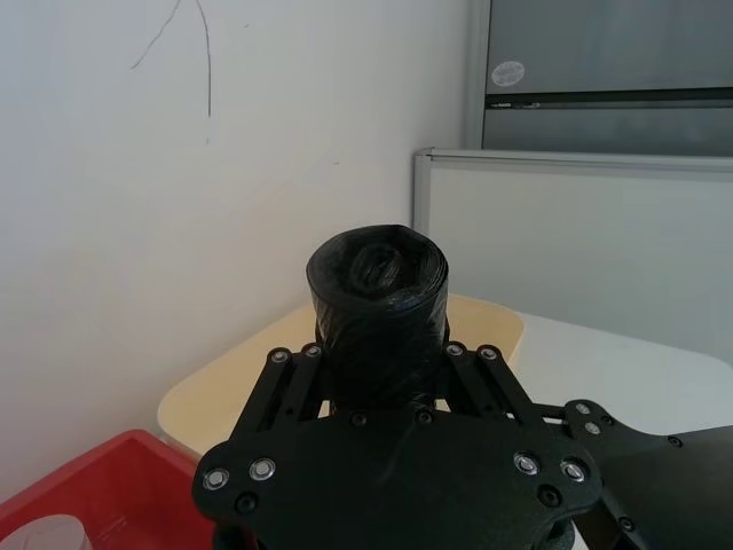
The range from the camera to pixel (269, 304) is 55.5 cm.
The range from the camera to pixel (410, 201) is 79.5 cm.
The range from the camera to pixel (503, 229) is 74.0 cm.
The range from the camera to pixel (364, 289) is 14.9 cm.
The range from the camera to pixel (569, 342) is 67.3 cm.
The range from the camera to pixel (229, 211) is 46.9 cm.
